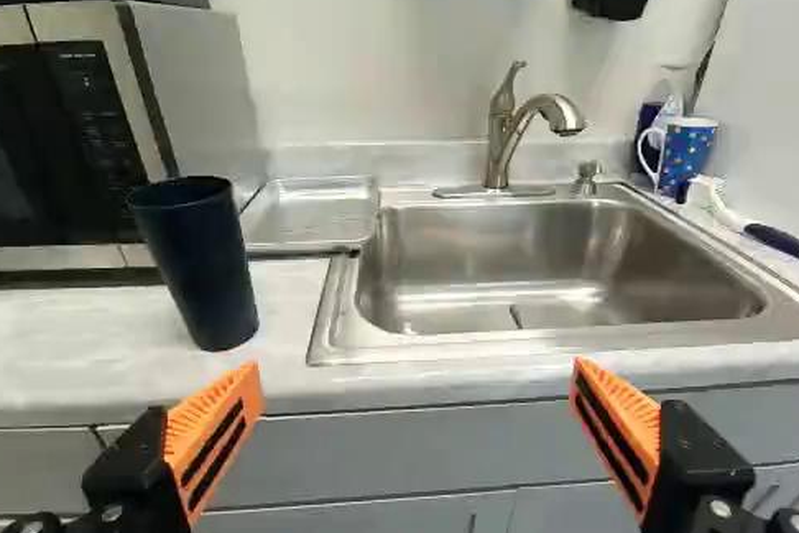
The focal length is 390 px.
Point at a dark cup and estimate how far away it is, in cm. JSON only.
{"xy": [193, 262], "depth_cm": 36.2}
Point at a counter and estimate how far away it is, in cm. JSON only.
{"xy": [20, 354], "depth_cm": 41.4}
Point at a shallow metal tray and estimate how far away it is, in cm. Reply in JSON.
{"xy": [313, 211], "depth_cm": 74.7}
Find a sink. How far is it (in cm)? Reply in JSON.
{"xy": [564, 267], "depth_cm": 85.5}
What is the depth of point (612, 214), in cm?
79.8
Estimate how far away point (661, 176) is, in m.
0.799
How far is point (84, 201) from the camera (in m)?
0.460
